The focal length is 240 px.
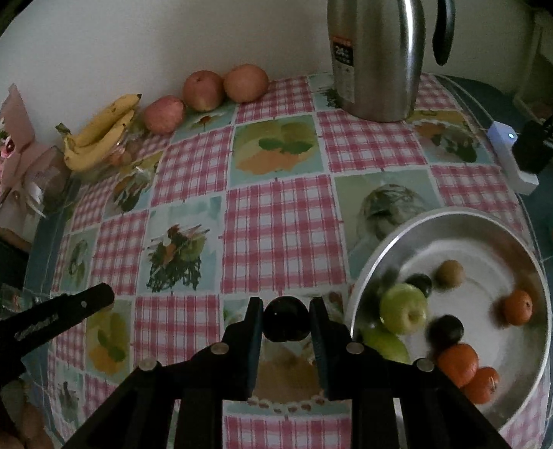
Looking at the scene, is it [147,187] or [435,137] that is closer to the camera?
[435,137]

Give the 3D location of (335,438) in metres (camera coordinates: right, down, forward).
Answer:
(0.050, 0.183, 0.135)

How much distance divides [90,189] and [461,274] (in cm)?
62.0

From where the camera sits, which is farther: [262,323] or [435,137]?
[435,137]

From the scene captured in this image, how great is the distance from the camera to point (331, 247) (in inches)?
8.63

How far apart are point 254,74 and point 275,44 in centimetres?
7.8

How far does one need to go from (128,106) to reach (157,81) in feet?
0.248

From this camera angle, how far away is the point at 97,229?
31.9 cm

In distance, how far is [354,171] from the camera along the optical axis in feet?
0.824

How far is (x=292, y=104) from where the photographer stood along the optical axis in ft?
1.088

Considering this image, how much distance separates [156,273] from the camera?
0.828 ft

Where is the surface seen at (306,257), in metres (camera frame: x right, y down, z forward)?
(0.028, 0.031, 0.220)

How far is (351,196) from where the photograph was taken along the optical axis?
0.781ft

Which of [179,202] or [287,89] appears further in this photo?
[287,89]

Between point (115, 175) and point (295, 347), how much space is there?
431 millimetres

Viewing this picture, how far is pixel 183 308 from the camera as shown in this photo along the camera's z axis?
225 millimetres

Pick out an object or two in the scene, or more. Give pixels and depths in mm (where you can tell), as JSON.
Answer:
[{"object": "small dark round fruit", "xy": [287, 320], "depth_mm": 114}, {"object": "brownish fruit", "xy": [450, 274], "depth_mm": 160}, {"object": "steel thermos jug", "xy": [377, 50]}, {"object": "round metal bowl", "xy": [369, 264], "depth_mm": 172}]

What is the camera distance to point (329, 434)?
5.45 inches
